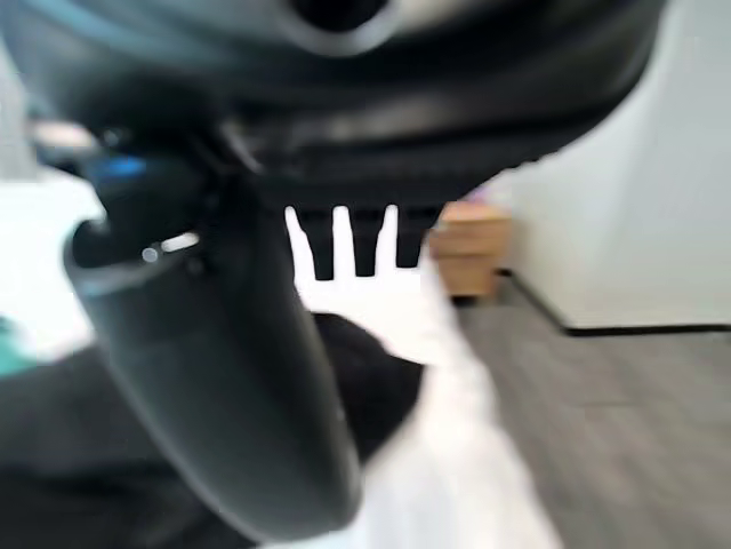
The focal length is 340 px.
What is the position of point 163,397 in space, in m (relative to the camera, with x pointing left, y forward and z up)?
(0.040, 0.069, -0.022)

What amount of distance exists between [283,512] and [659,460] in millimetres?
1223

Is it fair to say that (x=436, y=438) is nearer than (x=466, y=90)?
No

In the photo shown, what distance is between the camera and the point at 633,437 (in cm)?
98.9

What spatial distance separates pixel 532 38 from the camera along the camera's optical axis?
47 millimetres

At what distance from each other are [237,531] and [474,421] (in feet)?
0.640

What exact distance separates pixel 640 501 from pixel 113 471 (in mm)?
1110

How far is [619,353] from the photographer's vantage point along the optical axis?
4.317ft

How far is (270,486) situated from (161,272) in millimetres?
61

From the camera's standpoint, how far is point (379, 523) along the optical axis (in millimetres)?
217

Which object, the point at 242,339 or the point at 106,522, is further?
the point at 106,522

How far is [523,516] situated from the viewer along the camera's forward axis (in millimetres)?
233

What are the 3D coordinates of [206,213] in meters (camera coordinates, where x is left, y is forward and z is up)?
(0.027, 0.060, 0.013)

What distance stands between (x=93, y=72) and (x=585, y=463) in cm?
120.8

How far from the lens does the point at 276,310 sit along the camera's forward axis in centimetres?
7.1

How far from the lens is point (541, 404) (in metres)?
1.140

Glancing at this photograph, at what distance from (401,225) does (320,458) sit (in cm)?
6.4

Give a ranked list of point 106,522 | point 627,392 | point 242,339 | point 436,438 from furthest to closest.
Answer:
1. point 627,392
2. point 436,438
3. point 106,522
4. point 242,339

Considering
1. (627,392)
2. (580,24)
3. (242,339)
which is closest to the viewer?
(580,24)

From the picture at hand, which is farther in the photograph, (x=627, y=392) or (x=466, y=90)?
(x=627, y=392)

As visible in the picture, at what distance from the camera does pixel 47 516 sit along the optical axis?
19.9 centimetres

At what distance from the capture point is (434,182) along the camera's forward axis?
0.064m

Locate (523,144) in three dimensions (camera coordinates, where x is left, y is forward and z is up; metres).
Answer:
(-0.026, 0.056, 0.023)
